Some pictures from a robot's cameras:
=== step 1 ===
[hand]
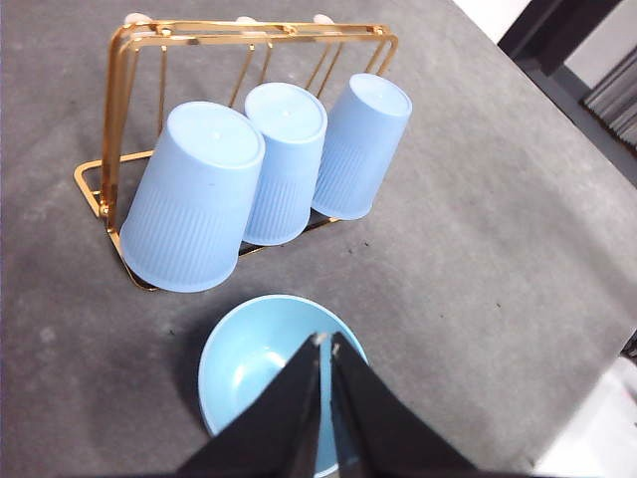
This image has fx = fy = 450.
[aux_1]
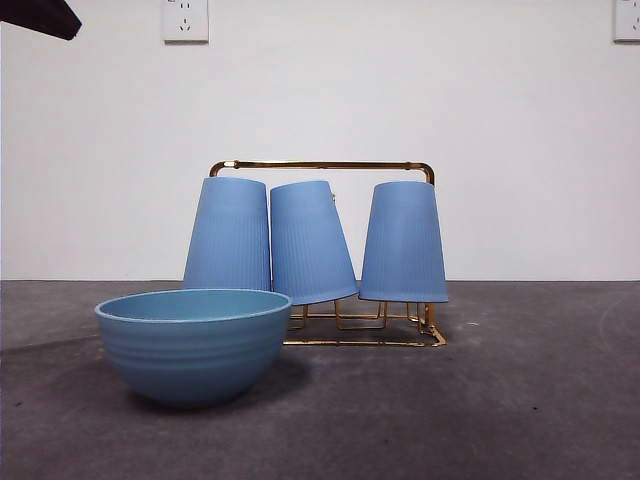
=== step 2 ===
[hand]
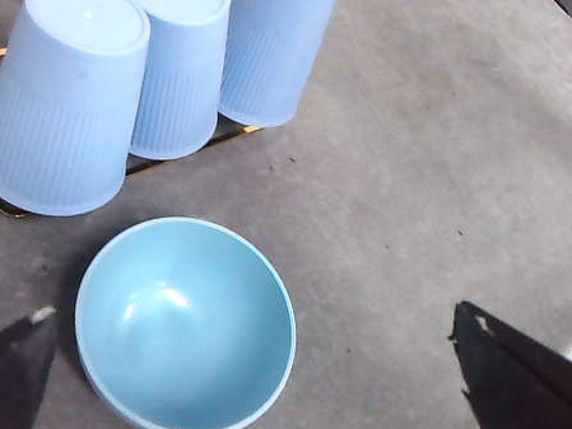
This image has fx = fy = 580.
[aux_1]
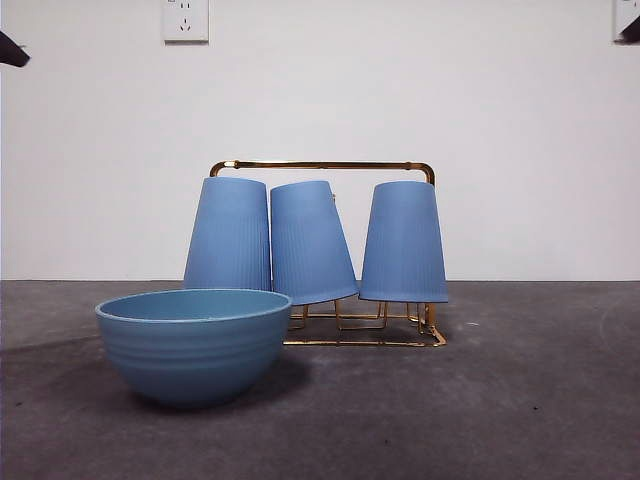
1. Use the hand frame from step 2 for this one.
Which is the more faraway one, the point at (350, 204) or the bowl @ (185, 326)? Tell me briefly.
The point at (350, 204), by depth.
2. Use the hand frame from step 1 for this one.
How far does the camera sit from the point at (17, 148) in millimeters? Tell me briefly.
Estimated at 369 mm.
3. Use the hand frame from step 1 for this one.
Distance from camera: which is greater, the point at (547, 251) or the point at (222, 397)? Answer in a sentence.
The point at (547, 251) is more distant.
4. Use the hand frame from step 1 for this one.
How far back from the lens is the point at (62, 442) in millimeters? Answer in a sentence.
I'd say 274 mm.
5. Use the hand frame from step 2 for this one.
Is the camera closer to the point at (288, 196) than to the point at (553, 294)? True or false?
True
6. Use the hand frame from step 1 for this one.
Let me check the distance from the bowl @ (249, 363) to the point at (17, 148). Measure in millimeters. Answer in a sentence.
It's about 257 mm.
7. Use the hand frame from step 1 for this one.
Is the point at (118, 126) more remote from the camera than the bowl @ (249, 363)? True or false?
False
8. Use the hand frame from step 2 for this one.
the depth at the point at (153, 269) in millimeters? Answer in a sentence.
I'd say 343 mm.
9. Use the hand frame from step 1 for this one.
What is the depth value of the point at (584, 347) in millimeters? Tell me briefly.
Estimated at 523 mm.
